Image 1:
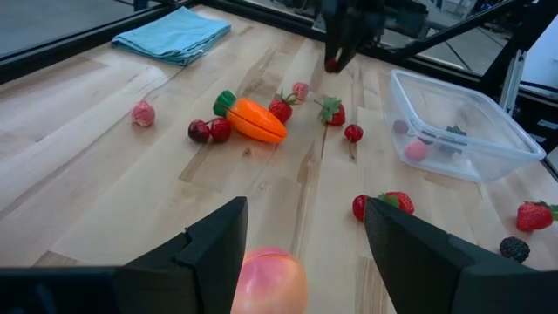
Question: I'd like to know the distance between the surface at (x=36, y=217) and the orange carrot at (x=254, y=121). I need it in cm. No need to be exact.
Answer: 22

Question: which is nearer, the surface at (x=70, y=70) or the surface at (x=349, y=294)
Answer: surface at (x=349, y=294)

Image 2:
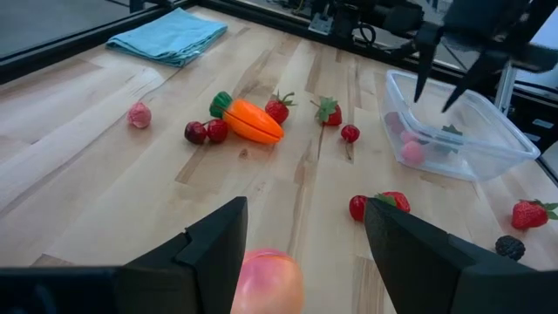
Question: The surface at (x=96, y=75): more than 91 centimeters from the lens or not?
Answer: nope

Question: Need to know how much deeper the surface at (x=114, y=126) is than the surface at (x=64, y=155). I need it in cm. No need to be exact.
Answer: 5

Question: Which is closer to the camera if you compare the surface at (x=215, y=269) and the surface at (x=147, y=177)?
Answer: surface at (x=215, y=269)

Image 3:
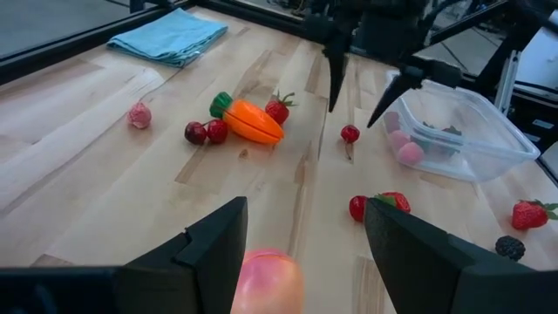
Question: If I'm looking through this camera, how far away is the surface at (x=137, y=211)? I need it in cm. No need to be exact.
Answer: 25

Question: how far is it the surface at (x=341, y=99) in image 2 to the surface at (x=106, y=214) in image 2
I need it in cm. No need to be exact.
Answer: 40

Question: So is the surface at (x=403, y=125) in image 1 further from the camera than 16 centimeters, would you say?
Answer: yep

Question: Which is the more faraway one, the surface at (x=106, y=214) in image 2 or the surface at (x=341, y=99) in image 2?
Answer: surface at (x=341, y=99) in image 2

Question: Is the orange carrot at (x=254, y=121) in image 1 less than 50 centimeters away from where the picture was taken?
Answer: yep

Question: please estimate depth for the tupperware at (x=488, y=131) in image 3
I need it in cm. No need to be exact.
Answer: 44

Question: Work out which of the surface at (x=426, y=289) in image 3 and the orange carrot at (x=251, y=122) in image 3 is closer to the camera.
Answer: surface at (x=426, y=289) in image 3

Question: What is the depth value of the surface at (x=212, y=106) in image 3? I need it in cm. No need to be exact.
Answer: 35

